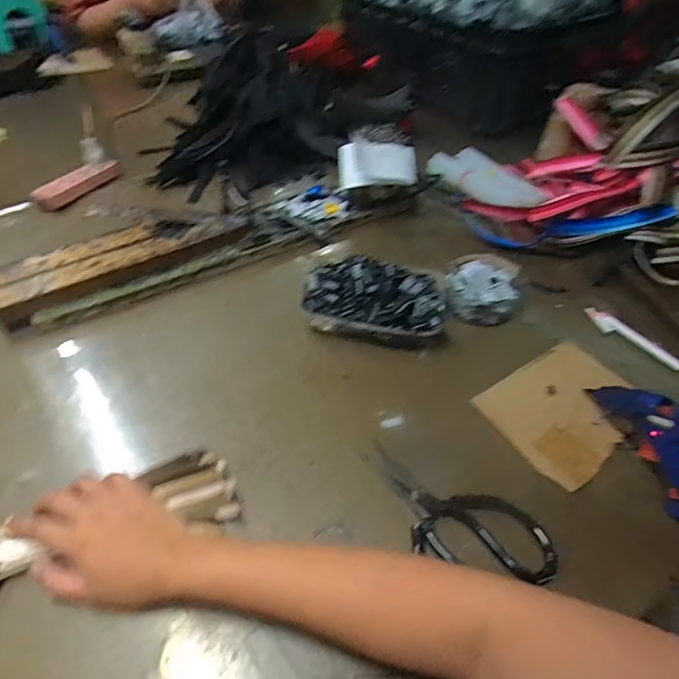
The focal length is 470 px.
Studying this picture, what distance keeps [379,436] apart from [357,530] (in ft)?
0.341

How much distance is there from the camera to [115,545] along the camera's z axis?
35.5cm

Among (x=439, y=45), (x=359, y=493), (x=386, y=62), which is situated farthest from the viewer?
(x=386, y=62)

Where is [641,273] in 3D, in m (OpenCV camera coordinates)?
(0.405, -0.088, 0.633)

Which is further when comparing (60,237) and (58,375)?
(60,237)

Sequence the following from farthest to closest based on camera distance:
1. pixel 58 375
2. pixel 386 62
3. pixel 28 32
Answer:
pixel 28 32 → pixel 386 62 → pixel 58 375

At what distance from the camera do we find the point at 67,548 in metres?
0.357

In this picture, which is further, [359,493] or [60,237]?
[60,237]

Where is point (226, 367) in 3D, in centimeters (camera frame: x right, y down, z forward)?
(-12.8, 3.2, 53.6)

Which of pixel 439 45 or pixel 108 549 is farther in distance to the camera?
pixel 439 45

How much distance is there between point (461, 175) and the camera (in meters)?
0.807

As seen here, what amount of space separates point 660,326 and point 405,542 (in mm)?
472

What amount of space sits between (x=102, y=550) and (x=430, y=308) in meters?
0.397

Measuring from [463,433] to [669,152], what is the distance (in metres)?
0.615

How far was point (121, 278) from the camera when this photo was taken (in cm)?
58.6

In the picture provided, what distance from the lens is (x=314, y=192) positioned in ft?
2.469

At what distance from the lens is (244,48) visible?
93.6 cm

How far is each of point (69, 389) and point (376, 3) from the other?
1.108 meters

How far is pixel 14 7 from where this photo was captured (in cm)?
164.6

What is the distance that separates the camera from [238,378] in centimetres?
52.6

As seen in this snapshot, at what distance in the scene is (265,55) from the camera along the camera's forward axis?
34.63 inches

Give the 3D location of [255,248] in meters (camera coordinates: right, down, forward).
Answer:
(-0.116, -0.127, 0.659)

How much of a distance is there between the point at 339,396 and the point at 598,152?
57.3 centimetres
